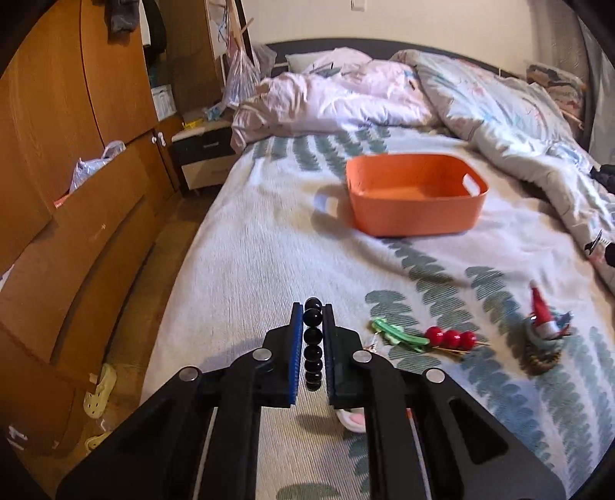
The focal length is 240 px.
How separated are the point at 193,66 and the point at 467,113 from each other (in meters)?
1.504

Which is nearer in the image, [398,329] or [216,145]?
[398,329]

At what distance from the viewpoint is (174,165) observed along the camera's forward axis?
122.8 centimetres

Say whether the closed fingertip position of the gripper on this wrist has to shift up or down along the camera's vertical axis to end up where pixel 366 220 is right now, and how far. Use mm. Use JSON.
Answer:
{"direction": "up", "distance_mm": 72}

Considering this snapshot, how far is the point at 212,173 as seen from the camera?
1260 millimetres

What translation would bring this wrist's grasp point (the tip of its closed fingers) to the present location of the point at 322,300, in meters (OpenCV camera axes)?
(0.014, 0.015, 0.105)

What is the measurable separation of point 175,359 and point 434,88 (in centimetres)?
105.0

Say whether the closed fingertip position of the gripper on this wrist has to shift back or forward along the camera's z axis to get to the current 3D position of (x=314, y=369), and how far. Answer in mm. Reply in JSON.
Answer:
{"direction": "back", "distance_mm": 22}

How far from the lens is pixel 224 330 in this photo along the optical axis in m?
0.219

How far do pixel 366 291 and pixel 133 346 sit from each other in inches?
33.50

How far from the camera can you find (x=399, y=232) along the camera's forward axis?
0.956 ft

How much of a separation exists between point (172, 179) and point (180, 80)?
693mm

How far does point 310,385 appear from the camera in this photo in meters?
0.112

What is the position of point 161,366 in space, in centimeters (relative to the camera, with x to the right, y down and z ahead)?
(-16.0, 12.7, 19.9)

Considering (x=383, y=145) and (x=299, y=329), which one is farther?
(x=383, y=145)

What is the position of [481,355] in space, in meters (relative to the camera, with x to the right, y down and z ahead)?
(0.167, 0.102, 0.168)

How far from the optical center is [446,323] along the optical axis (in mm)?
206

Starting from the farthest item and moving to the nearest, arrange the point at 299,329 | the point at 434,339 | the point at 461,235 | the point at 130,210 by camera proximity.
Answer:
1. the point at 130,210
2. the point at 461,235
3. the point at 434,339
4. the point at 299,329

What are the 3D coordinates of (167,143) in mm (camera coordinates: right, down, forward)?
(-841, -638, 1128)

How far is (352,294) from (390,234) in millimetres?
107

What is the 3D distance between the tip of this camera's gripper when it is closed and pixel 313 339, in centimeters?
2.7

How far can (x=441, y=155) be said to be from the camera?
0.329m

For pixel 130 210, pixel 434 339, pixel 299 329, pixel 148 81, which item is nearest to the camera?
pixel 299 329

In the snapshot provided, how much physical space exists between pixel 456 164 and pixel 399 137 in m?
0.314

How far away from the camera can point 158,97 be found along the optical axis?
1.023 metres

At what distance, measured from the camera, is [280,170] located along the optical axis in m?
0.476

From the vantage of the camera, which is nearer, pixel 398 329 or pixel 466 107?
pixel 398 329
